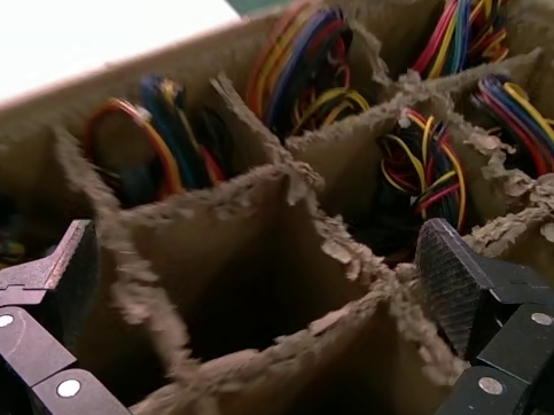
### Depth estimate for the surface at (312, 392), please. No need to be exact.
~21 centimetres

### Can you tell how far the surface at (460, 303) is from the camera? No need to be exact.
~13 centimetres

### Taking the surface at (457, 405) as the reference, how far behind it is the surface at (133, 101) in depth? No need to be exact.
~16 centimetres

### Under 49 centimetres from the camera, the surface at (492, 241)? Return a boolean.
True

### Camera-to-surface at (86, 185) range? No need to be exact.
~21 centimetres

